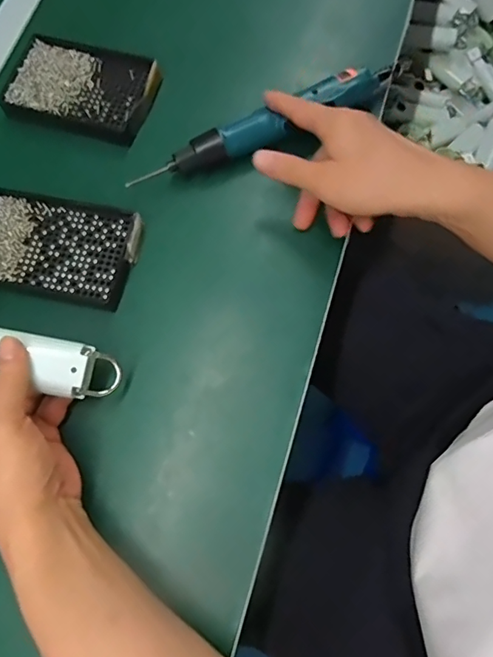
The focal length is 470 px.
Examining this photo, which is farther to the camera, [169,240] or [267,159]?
[169,240]

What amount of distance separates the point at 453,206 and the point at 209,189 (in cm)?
21.1

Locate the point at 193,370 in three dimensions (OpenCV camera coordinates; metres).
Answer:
(-0.045, 0.035, 0.402)

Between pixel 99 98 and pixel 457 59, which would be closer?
pixel 99 98

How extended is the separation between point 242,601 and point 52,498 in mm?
156

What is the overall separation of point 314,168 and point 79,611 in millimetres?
336

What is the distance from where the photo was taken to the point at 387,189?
1.133 feet

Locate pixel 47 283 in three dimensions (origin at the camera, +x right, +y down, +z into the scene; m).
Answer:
(-0.173, -0.039, 0.405)

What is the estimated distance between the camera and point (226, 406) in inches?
15.43

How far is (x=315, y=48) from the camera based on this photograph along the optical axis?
0.536 metres

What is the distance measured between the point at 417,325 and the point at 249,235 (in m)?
0.223

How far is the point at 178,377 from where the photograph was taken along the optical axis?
400 millimetres

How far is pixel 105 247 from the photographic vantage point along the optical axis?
413mm

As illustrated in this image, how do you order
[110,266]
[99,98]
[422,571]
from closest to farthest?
[422,571]
[110,266]
[99,98]

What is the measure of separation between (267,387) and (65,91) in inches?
13.78

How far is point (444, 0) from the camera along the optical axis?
0.872 metres

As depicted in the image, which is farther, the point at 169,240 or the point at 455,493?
the point at 169,240

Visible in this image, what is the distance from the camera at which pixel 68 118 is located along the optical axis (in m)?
0.448

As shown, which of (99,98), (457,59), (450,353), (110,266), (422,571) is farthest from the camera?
(457,59)

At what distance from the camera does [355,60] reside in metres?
0.499

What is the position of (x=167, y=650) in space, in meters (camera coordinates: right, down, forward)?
(-0.049, 0.200, 0.301)

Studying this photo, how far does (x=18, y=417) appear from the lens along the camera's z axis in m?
0.309

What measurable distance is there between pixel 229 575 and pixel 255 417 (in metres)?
0.117
